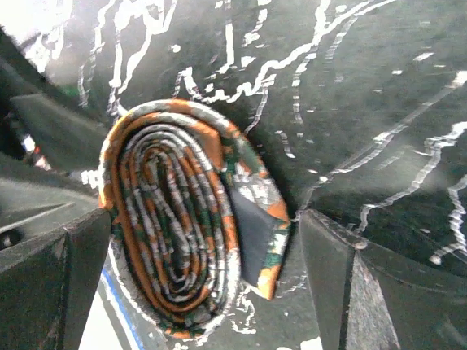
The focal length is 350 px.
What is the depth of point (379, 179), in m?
0.125
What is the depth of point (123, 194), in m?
0.165
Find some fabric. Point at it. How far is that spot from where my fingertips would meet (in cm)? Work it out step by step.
Where the fingertips would meet: at (203, 215), depth ≈ 14.9 cm
Fabric: at (179, 155), depth ≈ 17.3 cm
Forward = object depth - fingertip depth = 17.3 - 14.9 = 2.4 cm
Right of the fingertips ≈ -1.3 cm
Down from the fingertips ≈ -2.6 cm
Distance = √(forward² + right² + down²) = √(2.4² + (-1.3)² + (-2.6)²) = 3.8 cm
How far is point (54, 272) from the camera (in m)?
0.099
